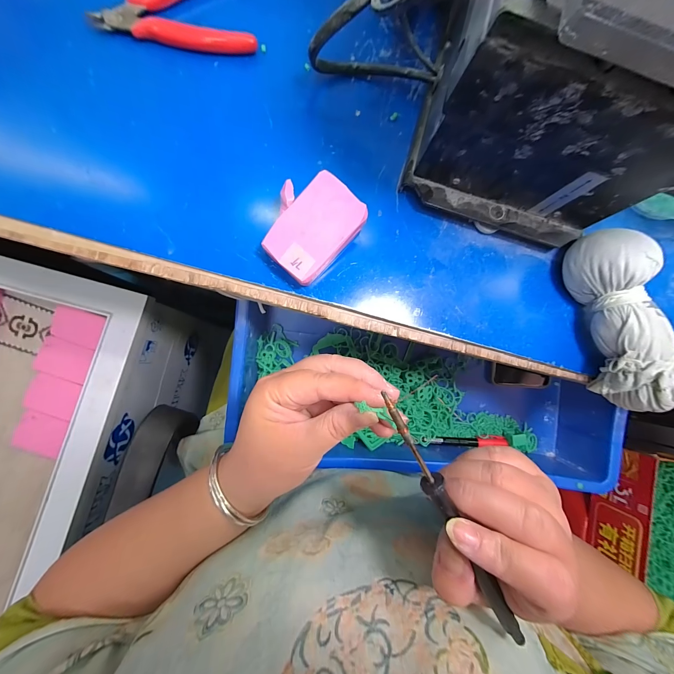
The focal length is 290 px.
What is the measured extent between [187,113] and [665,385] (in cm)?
41.2

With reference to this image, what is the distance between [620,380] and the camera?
216 mm

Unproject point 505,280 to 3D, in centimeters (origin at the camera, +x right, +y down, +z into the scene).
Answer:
(14.3, -4.8, 24.4)

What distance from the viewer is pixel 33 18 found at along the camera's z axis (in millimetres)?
223

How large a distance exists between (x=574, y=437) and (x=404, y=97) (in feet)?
1.400

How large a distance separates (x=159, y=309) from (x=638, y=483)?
0.791 meters

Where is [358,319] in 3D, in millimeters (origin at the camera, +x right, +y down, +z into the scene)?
(17, -14, 234)

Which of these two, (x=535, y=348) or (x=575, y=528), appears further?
(x=575, y=528)

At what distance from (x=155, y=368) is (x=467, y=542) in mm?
453

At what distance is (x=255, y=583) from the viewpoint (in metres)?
0.177

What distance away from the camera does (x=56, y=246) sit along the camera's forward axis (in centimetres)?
21.1

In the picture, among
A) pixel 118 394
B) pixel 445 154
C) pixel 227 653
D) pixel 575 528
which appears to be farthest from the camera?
pixel 575 528

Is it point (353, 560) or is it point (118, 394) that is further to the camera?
point (118, 394)

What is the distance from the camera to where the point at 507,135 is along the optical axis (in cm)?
17.0

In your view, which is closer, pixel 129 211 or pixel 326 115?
pixel 129 211

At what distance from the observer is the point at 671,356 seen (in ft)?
0.664

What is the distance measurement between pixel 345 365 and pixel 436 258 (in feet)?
0.419

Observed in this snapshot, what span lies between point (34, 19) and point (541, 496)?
482 mm

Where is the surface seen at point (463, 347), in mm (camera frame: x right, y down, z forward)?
(107, 9, 240)

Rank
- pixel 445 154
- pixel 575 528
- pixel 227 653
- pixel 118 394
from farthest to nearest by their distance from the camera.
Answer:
1. pixel 575 528
2. pixel 118 394
3. pixel 445 154
4. pixel 227 653

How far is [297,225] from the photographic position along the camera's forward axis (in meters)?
0.205

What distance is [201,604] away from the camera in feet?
0.557

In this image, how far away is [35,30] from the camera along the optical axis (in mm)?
222
